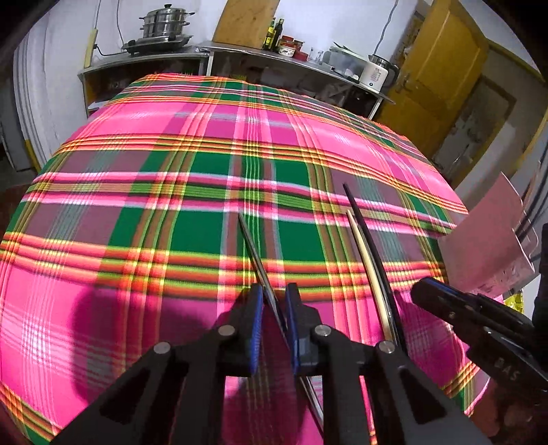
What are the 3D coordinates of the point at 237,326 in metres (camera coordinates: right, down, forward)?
(-0.014, 0.039, 0.084)

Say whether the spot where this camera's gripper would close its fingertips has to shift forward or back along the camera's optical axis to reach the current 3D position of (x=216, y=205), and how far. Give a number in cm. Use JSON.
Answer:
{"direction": "forward", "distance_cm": 2.6}

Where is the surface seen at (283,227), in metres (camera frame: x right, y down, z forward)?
(0.010, -0.006, 0.162)

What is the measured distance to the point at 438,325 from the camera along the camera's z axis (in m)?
0.144

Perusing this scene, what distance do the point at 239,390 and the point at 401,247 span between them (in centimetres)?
19.3

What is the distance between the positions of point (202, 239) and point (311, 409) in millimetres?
130

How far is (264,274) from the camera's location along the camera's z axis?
5.33 inches

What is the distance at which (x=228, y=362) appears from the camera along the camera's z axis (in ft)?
0.220

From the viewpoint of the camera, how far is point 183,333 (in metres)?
0.101

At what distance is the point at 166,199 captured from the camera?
0.147 meters

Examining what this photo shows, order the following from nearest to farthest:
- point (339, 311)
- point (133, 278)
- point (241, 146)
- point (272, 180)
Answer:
point (133, 278)
point (339, 311)
point (272, 180)
point (241, 146)

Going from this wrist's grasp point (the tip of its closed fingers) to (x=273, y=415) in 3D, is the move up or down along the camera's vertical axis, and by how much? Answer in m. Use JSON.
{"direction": "down", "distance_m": 0.066}

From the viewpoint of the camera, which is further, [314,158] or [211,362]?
[314,158]

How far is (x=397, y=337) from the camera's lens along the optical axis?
0.128 metres

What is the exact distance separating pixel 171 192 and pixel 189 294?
0.276 feet

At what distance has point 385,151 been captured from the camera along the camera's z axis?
336 millimetres

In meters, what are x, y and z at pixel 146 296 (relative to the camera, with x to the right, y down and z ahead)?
(-0.073, 0.036, 0.106)

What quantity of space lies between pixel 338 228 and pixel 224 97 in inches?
11.48

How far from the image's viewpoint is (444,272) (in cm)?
19.2

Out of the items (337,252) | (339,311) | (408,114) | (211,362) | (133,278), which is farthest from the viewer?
(408,114)

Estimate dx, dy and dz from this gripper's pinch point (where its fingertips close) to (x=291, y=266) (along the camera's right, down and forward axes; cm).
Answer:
(1.5, -1.3, 1.5)

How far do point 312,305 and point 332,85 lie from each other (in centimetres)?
153.3

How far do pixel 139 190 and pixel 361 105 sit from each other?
1585mm

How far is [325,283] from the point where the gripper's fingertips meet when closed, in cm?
4.1

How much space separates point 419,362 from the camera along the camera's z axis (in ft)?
0.391

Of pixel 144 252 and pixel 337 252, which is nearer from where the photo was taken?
pixel 144 252

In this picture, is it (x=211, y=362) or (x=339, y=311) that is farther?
(x=339, y=311)
